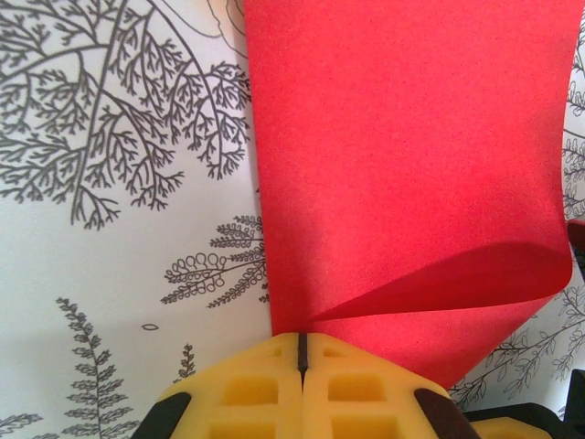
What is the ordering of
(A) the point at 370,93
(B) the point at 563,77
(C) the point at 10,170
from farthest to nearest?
1. (B) the point at 563,77
2. (A) the point at 370,93
3. (C) the point at 10,170

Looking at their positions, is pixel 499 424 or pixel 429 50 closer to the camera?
pixel 429 50

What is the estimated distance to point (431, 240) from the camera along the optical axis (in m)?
0.102

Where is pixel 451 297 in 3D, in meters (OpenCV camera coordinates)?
(0.049, 0.024, 0.112)

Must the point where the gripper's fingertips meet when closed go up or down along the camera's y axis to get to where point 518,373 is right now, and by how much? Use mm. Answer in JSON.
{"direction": "down", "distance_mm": 25}

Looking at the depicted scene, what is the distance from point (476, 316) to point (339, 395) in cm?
6.9

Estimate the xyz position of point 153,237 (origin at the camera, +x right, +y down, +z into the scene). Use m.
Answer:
(-0.030, 0.004, 0.074)

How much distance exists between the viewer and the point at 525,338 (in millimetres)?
131

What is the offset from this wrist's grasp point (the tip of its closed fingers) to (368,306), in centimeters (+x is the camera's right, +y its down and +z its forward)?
(1.9, -1.0, 0.5)

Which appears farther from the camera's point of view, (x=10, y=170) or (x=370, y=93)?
(x=370, y=93)

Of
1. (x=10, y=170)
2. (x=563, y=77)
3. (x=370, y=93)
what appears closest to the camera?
(x=10, y=170)

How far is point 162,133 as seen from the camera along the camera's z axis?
0.070 metres

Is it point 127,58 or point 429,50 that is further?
point 429,50

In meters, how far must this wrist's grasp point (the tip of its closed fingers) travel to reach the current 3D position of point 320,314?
0.011

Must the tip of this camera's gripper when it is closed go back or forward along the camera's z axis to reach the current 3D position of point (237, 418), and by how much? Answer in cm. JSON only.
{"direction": "back", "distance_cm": 3.7}

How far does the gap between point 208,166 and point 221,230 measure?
0.014m

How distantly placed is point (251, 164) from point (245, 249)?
0.020 meters

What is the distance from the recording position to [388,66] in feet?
0.272

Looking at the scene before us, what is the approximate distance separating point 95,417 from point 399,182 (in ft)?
0.300

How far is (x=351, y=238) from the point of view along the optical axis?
9.2 centimetres

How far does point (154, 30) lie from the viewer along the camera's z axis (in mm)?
65

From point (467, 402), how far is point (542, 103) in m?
0.104

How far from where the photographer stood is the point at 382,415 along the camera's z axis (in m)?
0.057

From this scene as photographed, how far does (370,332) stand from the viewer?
10.1cm

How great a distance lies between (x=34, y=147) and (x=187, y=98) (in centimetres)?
2.9

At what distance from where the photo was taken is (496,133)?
0.331 feet

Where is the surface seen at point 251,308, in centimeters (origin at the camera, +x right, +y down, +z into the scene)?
(-1.1, 2.2, 8.7)
